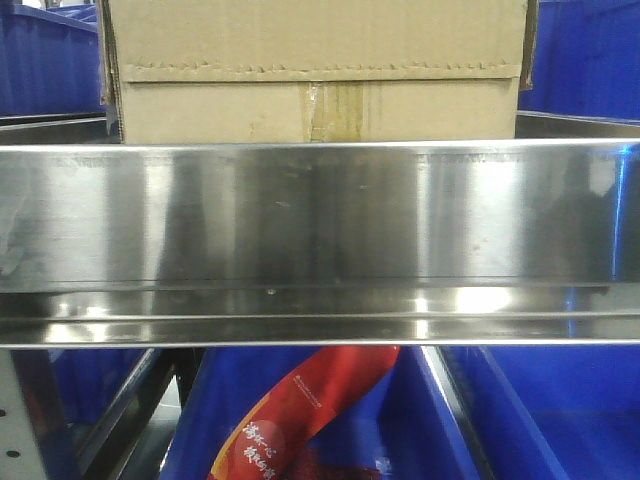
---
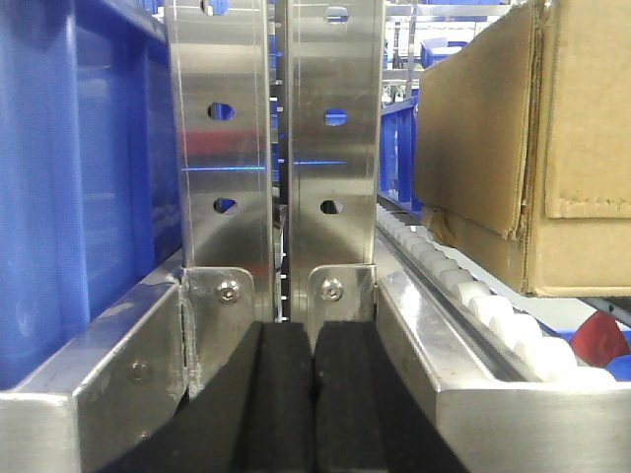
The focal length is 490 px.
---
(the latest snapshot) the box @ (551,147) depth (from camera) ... 30cm.
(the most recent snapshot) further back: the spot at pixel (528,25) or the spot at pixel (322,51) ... The spot at pixel (528,25).
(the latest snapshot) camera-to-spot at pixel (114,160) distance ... 26cm.
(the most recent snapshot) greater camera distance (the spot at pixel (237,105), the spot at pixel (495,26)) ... The spot at pixel (495,26).
